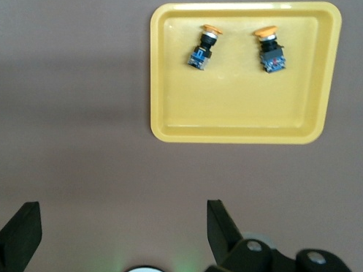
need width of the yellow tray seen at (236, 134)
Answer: 33.6 cm
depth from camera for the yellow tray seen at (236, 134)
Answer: 56.1 cm
